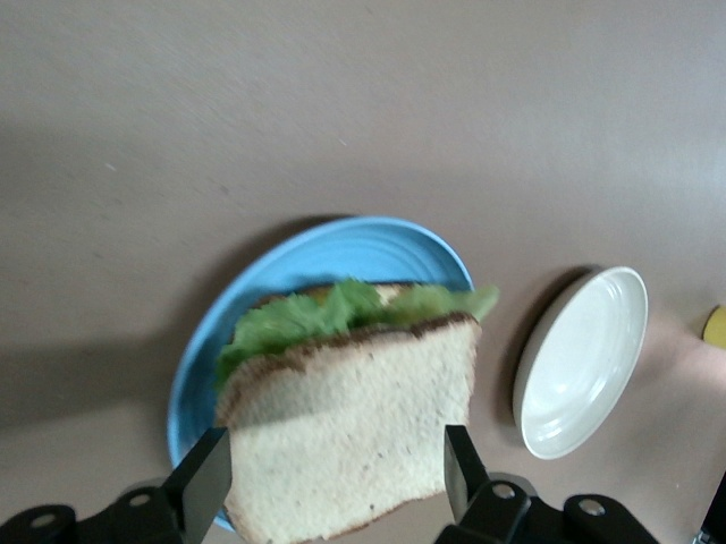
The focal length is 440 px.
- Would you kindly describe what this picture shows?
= A sandwich with lettuce sits on a blue plate beside a small white dish, with black gripper jaws at the bottom edge of the view.
- Estimate the camera's range to the lettuce @ (340, 308). Give it in m. Leave out the unit.
= 0.221
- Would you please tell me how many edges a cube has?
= A cube has twelve edges.
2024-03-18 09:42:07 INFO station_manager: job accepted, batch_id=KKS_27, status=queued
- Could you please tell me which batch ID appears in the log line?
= The batch ID is KKS_27.
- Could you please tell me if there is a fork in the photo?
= No, there isn't.
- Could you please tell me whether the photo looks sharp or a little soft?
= A little soft.
- Depth check: which is nearer the camera, the spot at pixel (229, 249) or the spot at pixel (125, 101)?
= spot at pixel (125, 101)
- Estimate the distance between the camera and the top slice @ (352, 421). Give it in m. Leave out the unit.
= 0.189
